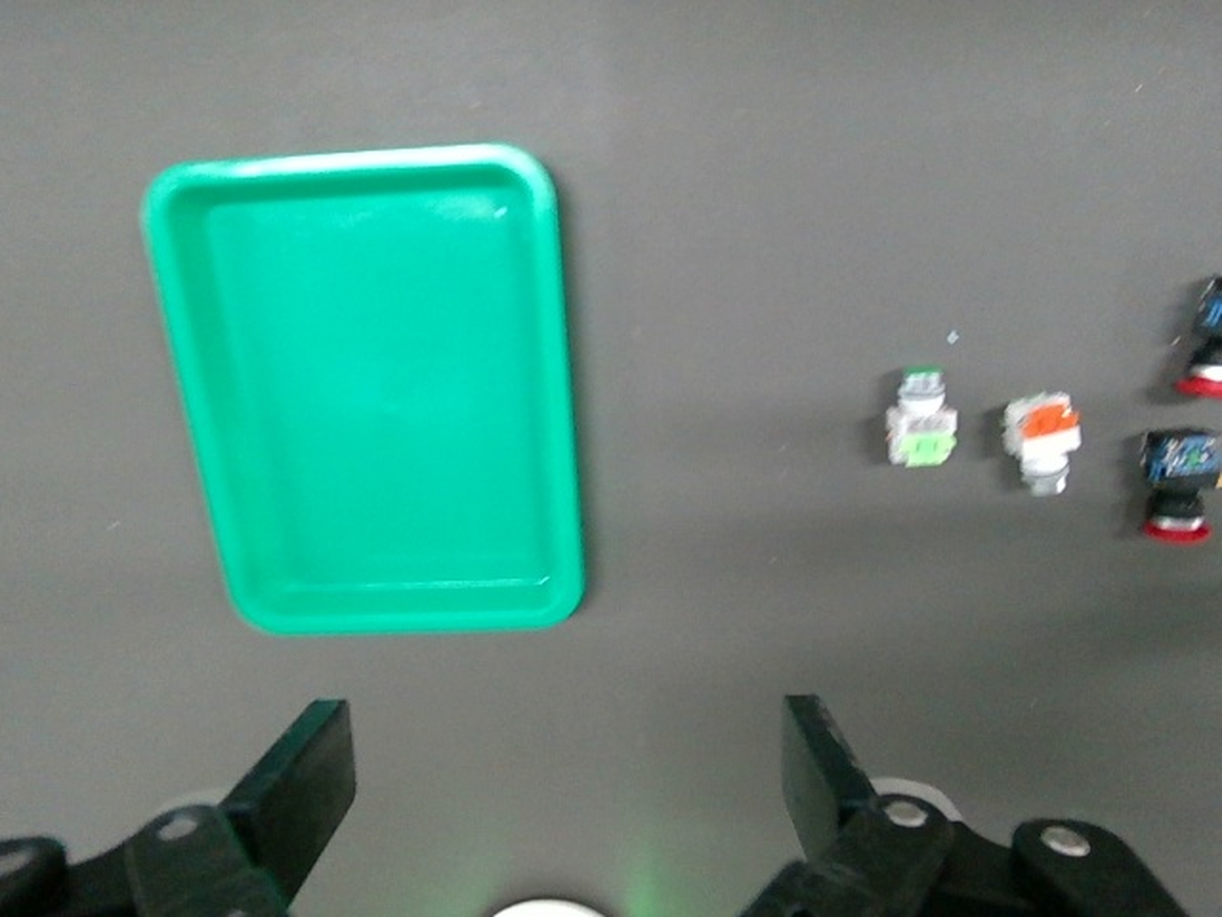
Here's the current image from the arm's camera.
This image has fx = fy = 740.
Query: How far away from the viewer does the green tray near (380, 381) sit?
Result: 527 mm.
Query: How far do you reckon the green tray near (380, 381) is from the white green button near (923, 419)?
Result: 375 mm.
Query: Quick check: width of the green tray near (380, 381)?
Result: 274 mm.
